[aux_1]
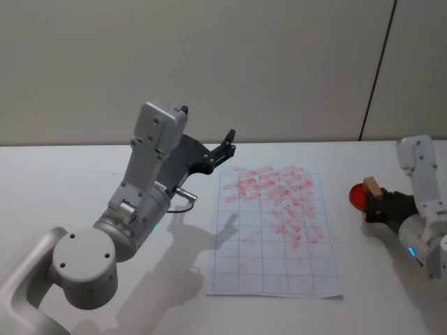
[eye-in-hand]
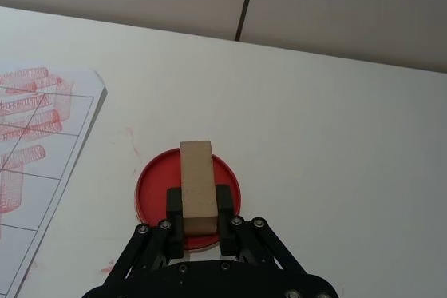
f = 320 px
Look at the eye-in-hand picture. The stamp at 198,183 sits 0.17 metres from the camera.
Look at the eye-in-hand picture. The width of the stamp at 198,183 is 0.02 metres.
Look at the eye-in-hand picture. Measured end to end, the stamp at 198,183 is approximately 0.05 metres.
